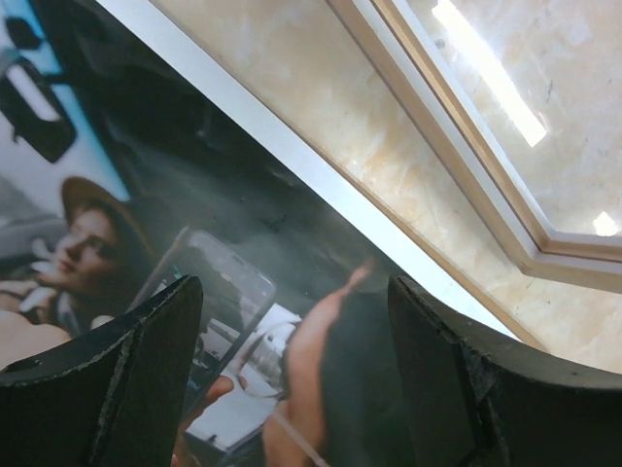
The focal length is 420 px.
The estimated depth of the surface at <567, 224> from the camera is 26.3 centimetres.
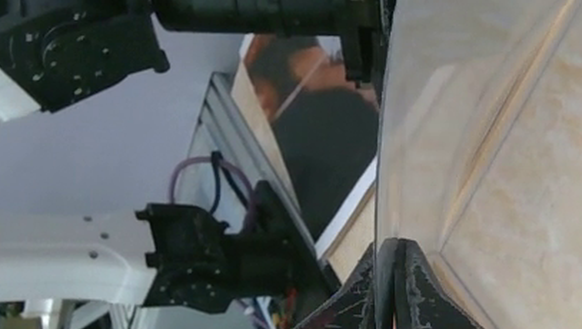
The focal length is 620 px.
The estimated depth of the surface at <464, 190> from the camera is 42.0 centimetres.
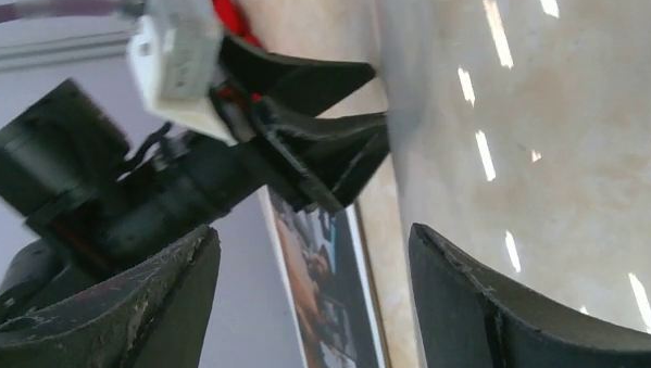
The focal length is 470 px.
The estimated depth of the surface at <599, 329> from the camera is 7.3 centimetres.
